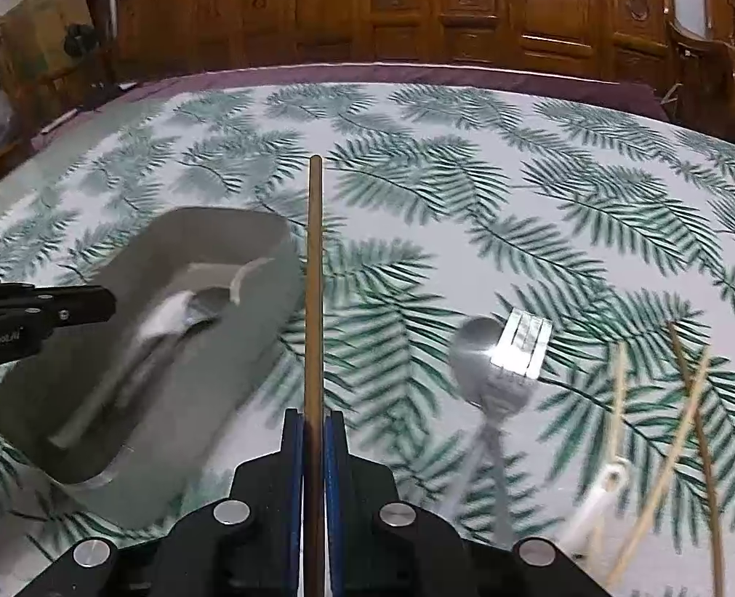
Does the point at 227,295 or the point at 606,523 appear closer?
the point at 606,523

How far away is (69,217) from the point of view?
0.462m

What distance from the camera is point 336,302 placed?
29.9 cm

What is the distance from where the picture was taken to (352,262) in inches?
13.00

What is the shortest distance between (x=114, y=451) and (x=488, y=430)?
21.1 cm

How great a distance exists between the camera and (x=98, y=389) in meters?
0.254

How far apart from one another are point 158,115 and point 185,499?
29.66 inches

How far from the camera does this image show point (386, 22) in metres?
1.167

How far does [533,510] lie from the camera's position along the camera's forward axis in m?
0.184

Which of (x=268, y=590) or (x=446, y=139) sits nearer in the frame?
(x=268, y=590)

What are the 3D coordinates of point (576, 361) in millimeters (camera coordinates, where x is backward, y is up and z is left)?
(-245, -36, -126)

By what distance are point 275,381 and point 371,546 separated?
189 millimetres

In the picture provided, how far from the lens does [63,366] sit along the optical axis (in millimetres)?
242

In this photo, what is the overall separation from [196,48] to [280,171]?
1409mm

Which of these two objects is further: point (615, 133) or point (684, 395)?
point (615, 133)

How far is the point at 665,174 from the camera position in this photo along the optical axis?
1.327ft

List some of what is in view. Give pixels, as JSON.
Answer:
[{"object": "brown chopstick", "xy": [315, 276]}]

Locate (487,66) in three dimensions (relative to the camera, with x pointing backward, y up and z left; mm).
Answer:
(-1122, 654, -356)
